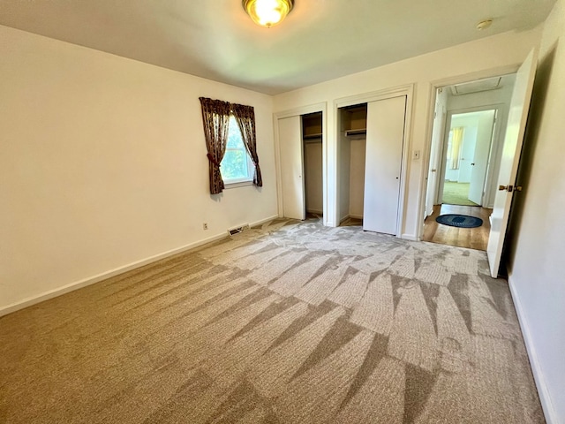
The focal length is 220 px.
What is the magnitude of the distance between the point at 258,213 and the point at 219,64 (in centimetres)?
246

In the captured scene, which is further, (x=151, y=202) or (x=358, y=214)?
(x=358, y=214)

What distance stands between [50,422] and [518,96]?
434 centimetres

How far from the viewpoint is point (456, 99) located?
496 cm

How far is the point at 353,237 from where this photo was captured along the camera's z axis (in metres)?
3.56

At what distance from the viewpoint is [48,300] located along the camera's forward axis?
2240 mm

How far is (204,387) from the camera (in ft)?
4.30

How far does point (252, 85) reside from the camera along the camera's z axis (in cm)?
366

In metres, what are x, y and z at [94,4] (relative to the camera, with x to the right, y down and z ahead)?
(-1.43, -1.57, 1.70)

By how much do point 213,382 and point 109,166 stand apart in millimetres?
2479

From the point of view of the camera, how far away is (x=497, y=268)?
2.21 metres

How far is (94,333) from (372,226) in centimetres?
366

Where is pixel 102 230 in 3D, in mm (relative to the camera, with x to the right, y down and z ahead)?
(-2045, 216, 2551)

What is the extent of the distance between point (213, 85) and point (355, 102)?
2182 millimetres

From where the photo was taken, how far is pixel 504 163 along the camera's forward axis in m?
2.44

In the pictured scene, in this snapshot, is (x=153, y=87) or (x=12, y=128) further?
(x=153, y=87)

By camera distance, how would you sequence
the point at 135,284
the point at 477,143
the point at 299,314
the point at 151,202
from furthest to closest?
the point at 477,143, the point at 151,202, the point at 135,284, the point at 299,314

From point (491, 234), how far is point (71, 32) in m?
4.75

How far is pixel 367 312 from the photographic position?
73.2 inches

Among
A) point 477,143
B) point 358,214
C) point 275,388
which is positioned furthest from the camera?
point 477,143

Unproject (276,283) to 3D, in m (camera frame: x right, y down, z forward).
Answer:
(-0.06, 0.74, 2.33)

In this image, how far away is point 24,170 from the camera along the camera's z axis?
2051 mm

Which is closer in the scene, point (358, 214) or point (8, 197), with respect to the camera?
point (8, 197)
